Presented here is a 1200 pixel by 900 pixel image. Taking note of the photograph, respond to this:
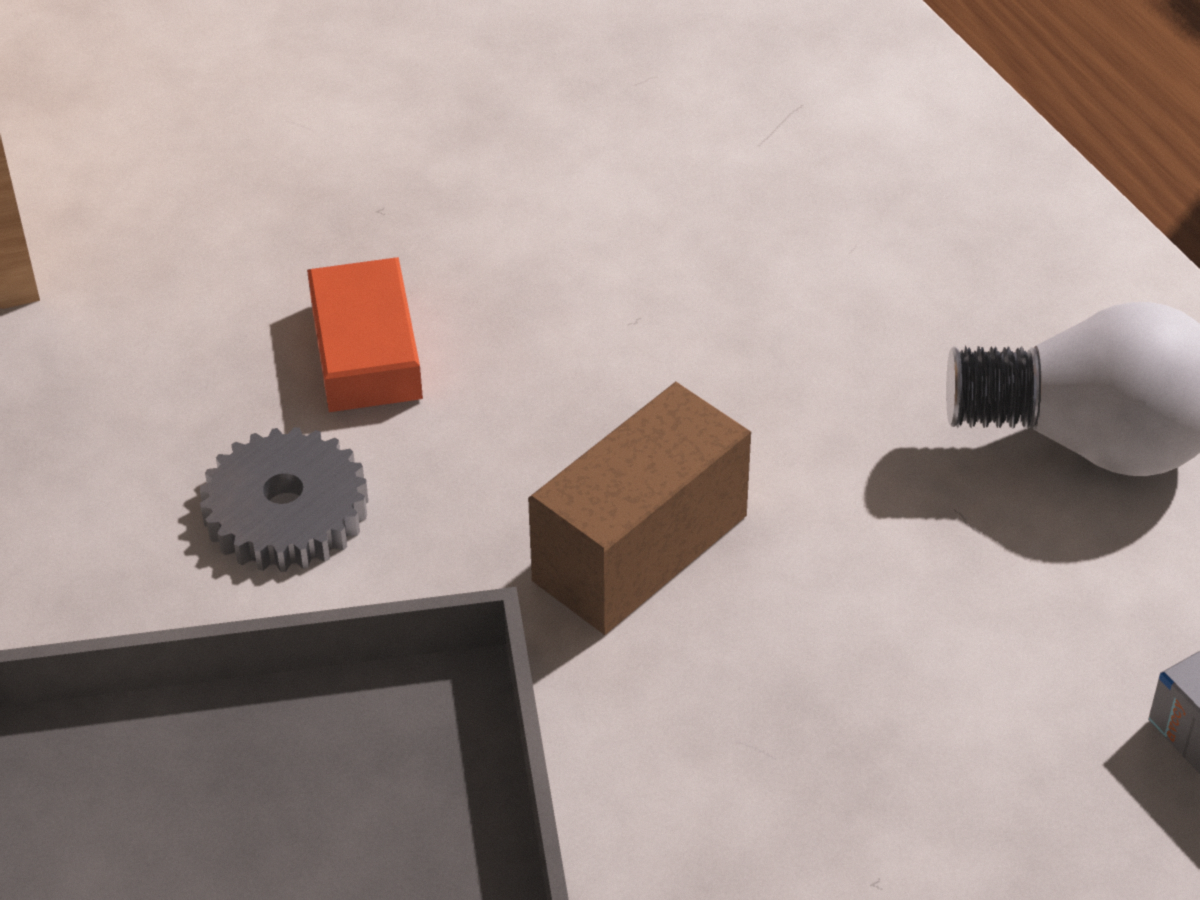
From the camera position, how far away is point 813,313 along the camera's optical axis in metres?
0.848

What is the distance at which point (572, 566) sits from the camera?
747mm

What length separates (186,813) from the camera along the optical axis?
71.4cm

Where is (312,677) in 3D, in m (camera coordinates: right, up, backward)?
(-0.084, -0.066, -0.745)

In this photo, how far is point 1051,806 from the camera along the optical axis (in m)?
0.717

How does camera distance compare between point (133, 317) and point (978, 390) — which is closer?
point (978, 390)

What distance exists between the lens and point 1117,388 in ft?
2.503

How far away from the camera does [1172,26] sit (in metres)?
2.196

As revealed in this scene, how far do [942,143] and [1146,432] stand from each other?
0.587 ft

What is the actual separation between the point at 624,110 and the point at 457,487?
18.7 centimetres

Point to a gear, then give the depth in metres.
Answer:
[292, 523], 0.776 metres

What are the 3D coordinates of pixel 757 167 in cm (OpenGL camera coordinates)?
(5.5, 9.9, -89.6)

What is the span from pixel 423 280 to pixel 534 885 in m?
0.243

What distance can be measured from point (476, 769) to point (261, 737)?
0.063 m

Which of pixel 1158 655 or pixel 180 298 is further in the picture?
pixel 180 298

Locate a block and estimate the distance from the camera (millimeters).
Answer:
(364, 334), 818 millimeters

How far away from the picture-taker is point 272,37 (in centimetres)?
94.6

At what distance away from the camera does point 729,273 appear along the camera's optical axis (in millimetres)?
861
